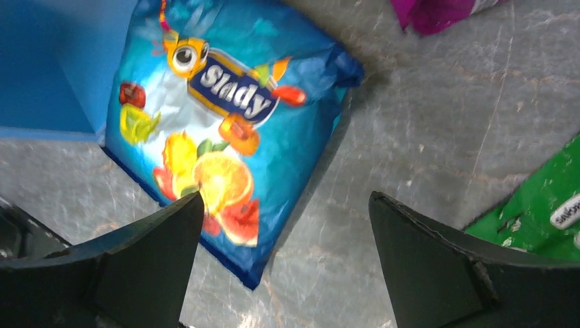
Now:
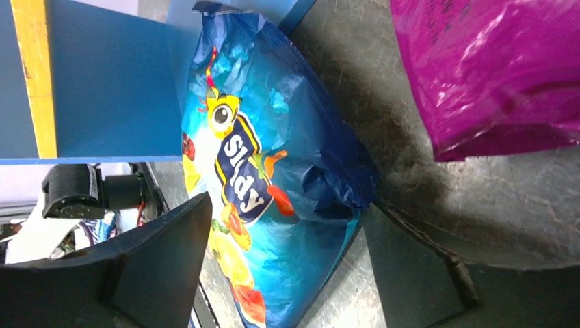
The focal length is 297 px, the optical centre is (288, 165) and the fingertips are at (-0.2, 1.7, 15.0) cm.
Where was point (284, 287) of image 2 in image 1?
[285, 183]
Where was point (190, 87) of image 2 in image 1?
[136, 31]
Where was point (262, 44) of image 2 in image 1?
out of view
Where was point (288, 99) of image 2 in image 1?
[278, 24]
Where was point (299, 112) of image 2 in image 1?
[294, 29]
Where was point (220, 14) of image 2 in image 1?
out of view
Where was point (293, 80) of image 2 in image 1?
[282, 10]
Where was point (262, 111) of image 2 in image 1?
[244, 42]
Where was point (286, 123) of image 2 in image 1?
[281, 40]
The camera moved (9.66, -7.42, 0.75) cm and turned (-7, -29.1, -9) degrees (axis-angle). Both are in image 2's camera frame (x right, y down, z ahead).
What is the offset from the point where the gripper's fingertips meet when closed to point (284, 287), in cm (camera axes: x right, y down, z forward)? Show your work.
Same point in image 1: (285, 183)
Lens distortion: small
With the camera's turn undone = (285, 183) rotated by (7, 29.1, 9) degrees = (449, 158)
Parallax in x = 449 - 284 = 165 px
Pixels from centre = 449 - 288 = 161 px
Depth = (focal length × move right - pixels from centre × move ahead) / parallax = (297 × 9.66 - 161 × 0.75) / 165 = (2869.02 - 120.75) / 165 = 2748.27 / 165 = 16.7 cm
Right of the camera = (x - centre x) × depth / focal length = (284 - 288) × 16.7 / 297 = -0.2 cm
Down from the camera = (y - centre y) × depth / focal length = (287 - 165) × 16.7 / 297 = 6.9 cm
From the fingertips = (right, down, depth) - fingertips = (-0.2, 6.9, 16.7) - (-0.2, 1.7, 15.0) = (0.0, 5.2, 1.7) cm
Between the fingers? no
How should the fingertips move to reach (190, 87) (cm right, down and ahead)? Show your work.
Same point in image 1: (136, 31)
Lens distortion: small
With the camera's turn undone = (136, 31) rotated by (7, 29.1, 9) degrees = (318, -10)
Parallax in x = 318 - 190 = 128 px
Pixels from centre = 318 - 288 = 30 px
Depth = (focal length × move right - pixels from centre × move ahead) / parallax = (297 × 9.66 - 30 × 0.75) / 128 = (2869.02 - 22.5) / 128 = 2846.52 / 128 = 22.2 cm
Right of the camera = (x - centre x) × depth / focal length = (190 - 288) × 22.2 / 297 = -7.3 cm
Down from the camera = (y - centre y) × depth / focal length = (87 - 165) × 22.2 / 297 = -5.8 cm
From the fingertips = (right, down, depth) - fingertips = (-7.3, -5.8, 22.2) - (-0.2, 1.7, 15.0) = (-7.1, -7.5, 7.2) cm
Between the fingers? no
